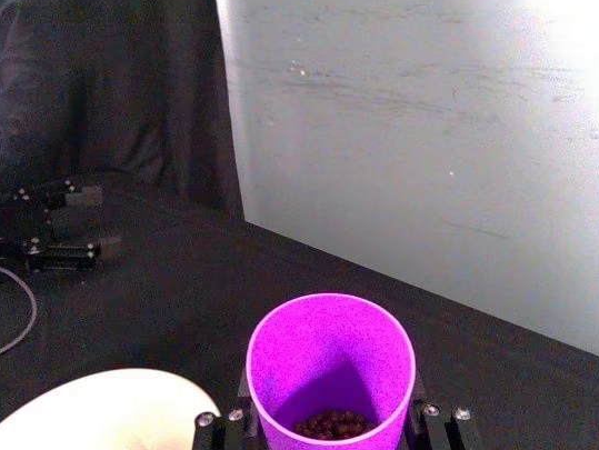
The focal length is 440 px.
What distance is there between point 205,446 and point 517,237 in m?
0.687

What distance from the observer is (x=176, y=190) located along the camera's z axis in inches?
39.41

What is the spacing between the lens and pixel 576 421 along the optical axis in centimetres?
33.4

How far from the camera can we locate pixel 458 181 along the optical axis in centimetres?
72.9

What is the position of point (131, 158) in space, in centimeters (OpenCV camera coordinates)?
(-34.2, -13.6, 88.9)

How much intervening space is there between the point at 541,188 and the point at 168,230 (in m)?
0.554

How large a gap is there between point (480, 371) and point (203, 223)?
1.368 ft

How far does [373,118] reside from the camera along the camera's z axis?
787 mm

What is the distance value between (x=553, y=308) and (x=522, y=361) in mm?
382

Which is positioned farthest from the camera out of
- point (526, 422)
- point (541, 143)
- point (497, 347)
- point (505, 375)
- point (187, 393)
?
point (541, 143)

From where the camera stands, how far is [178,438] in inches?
10.88

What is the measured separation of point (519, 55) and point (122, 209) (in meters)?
0.633

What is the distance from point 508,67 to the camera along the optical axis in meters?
0.623

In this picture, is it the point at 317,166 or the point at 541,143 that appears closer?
the point at 541,143

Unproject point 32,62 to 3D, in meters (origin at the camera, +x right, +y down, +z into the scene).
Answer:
(-0.433, -0.264, 0.700)

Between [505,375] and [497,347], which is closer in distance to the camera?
[505,375]

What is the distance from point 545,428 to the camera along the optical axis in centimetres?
33.0

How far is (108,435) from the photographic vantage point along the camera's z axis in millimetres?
278

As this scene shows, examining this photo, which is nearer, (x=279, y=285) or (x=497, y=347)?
(x=497, y=347)

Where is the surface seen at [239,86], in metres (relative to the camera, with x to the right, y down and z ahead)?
(-0.134, -0.311, 0.974)

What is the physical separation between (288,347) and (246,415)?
3.0 cm

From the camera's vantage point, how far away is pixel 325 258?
55.2 centimetres

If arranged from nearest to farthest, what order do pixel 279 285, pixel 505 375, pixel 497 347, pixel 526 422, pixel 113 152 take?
pixel 526 422
pixel 505 375
pixel 497 347
pixel 279 285
pixel 113 152
